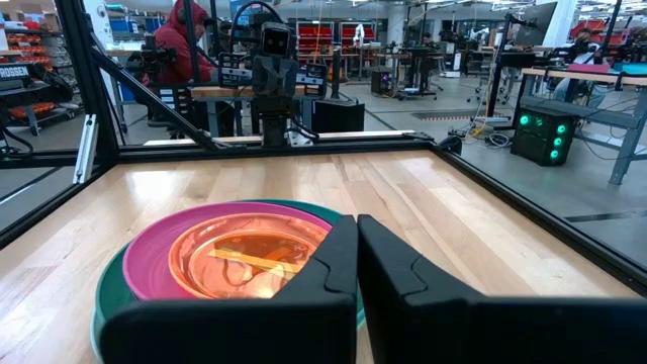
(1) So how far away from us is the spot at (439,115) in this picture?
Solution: 14.2 feet
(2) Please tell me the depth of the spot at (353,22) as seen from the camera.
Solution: 15.4 feet
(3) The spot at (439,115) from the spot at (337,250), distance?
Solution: 15.1 feet
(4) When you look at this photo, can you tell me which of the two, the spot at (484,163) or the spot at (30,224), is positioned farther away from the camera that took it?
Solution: the spot at (484,163)
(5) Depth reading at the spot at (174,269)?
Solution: 0.8 feet
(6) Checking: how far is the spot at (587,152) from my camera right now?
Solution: 11.5 feet
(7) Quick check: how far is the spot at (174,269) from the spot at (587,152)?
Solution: 14.5 feet
